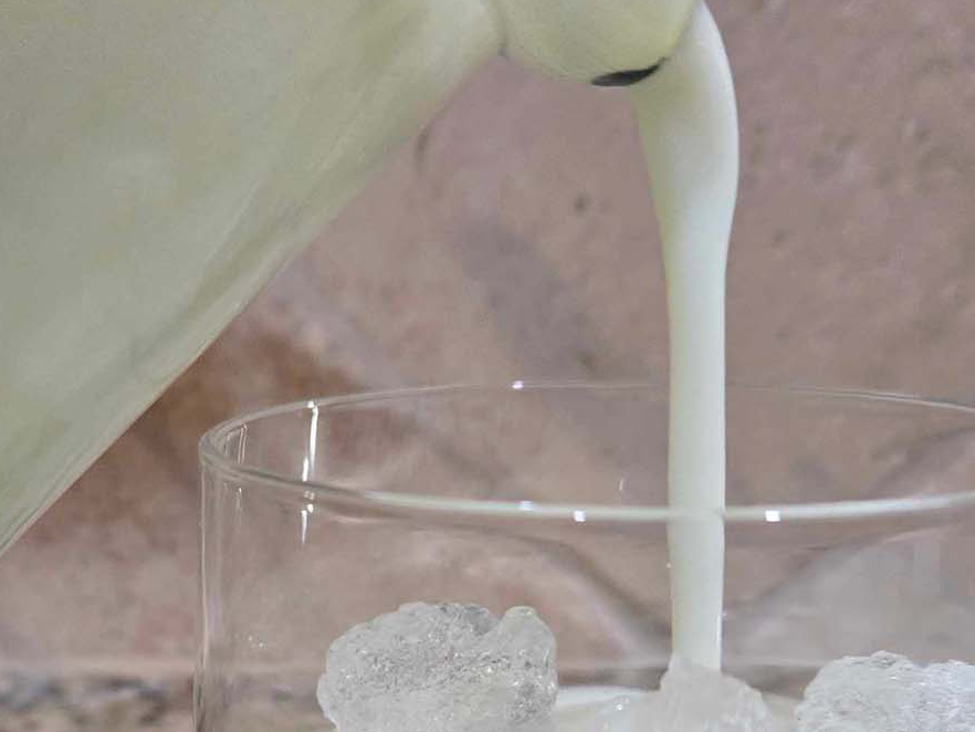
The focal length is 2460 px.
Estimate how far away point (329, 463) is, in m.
0.275
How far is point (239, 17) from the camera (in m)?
0.212
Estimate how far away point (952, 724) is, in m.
0.225
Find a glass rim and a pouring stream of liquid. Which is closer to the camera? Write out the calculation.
Glass rim: pixel (564, 510), depth ≈ 20.5 cm
Pouring stream of liquid: pixel (695, 309), depth ≈ 27.0 cm
Compare the depths: 20.5 < 27.0
Closer to the camera: glass rim
